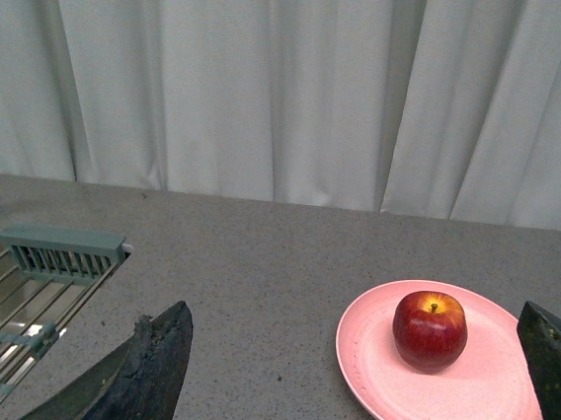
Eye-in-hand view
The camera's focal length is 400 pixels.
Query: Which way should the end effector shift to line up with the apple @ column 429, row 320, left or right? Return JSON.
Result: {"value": "right"}
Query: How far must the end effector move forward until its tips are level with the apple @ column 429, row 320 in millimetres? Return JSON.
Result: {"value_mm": 222}
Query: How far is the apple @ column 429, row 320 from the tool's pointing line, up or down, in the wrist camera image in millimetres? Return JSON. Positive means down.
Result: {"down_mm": 198}
